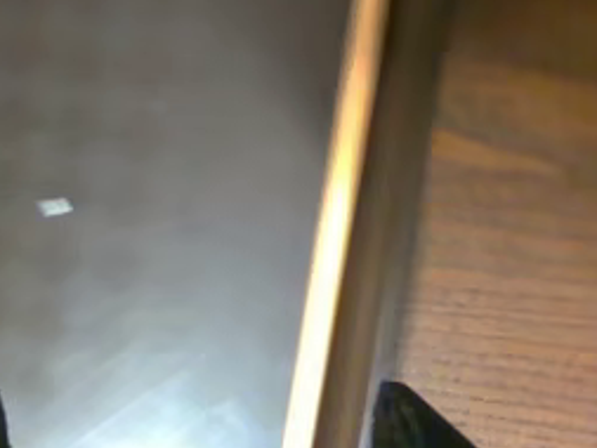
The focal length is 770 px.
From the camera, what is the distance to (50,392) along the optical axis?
202mm

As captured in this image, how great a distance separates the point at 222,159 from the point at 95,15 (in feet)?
0.17

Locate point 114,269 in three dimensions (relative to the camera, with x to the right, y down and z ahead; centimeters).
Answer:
(-4.9, 1.2, 19.9)

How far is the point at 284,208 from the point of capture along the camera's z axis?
196mm

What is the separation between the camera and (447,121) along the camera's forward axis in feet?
0.64

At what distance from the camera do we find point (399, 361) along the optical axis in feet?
0.66

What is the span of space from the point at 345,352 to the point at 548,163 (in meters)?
0.07

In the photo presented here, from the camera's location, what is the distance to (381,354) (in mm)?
198

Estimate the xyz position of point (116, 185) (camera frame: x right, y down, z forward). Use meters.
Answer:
(-0.048, -0.010, 0.198)

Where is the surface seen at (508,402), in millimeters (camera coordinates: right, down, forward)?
(51, 43, 200)

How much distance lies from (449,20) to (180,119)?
2.83 inches

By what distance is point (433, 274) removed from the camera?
0.650ft

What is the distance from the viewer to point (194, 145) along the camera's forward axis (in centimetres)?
19.6

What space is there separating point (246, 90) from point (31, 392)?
0.325ft

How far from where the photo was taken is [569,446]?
20.0 cm

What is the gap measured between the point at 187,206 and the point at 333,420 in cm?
6.5

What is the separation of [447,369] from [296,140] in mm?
68

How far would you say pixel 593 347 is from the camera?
19.8 cm
